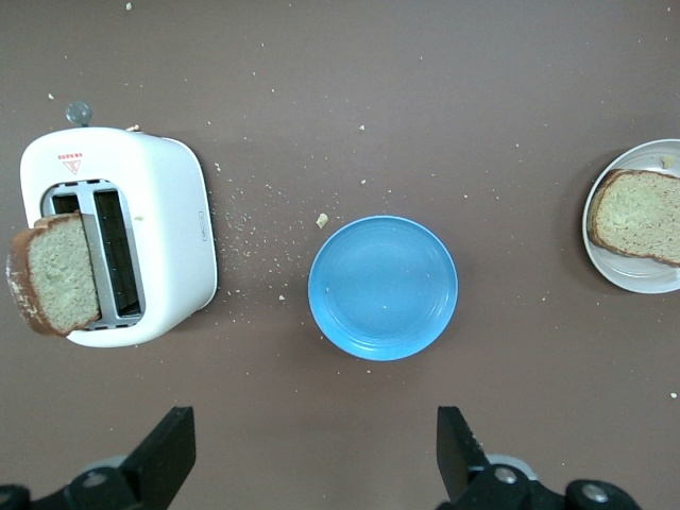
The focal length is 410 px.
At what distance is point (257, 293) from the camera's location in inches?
22.58

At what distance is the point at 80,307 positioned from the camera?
0.391m

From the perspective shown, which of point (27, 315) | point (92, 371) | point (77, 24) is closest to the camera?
point (27, 315)

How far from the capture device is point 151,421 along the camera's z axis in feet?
2.002

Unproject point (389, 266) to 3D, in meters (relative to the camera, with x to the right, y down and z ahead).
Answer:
(0.062, 0.009, 0.556)

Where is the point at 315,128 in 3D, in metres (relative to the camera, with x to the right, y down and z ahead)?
(-0.037, -0.171, 0.535)

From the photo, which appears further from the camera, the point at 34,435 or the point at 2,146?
the point at 34,435

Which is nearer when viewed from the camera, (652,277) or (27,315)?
(27,315)

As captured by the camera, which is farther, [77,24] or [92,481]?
[77,24]

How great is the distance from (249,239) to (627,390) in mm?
579

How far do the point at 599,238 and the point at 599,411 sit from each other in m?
0.260

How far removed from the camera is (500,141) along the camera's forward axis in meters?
0.533

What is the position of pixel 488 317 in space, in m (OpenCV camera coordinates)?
(0.202, 0.080, 0.573)

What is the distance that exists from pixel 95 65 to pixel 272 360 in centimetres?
45.6

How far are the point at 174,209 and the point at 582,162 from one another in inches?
20.02

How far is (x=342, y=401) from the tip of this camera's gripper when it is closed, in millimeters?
458

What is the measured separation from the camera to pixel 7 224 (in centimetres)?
56.3

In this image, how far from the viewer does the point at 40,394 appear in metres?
0.606

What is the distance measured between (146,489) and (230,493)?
1.991 ft

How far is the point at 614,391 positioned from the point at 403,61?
54.7 centimetres

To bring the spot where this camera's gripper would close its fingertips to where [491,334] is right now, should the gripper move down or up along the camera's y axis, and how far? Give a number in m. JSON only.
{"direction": "down", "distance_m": 0.043}

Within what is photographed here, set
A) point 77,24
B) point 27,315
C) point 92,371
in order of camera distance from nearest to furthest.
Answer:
point 27,315
point 77,24
point 92,371

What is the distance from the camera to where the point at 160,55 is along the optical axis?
0.522 meters

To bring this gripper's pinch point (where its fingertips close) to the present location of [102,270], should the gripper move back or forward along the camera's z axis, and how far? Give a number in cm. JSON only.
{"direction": "forward", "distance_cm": 24.5}

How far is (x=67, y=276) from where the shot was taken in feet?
1.241

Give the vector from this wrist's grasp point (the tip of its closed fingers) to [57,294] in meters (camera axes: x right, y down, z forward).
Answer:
(-0.245, -0.031, 0.201)

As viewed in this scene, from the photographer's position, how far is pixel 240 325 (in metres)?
0.582
